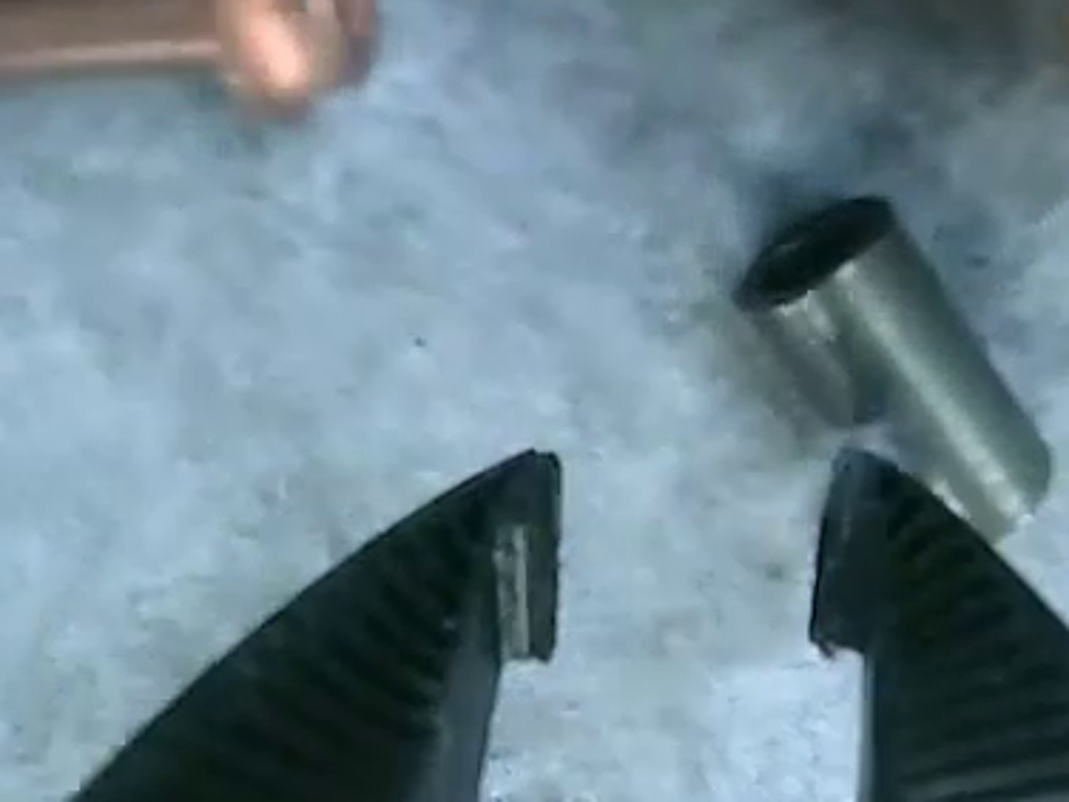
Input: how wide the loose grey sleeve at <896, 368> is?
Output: roughly 1.7 centimeters
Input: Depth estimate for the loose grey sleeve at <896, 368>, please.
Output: roughly 12.3 centimeters
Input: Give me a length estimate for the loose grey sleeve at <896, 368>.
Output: roughly 3.8 centimeters
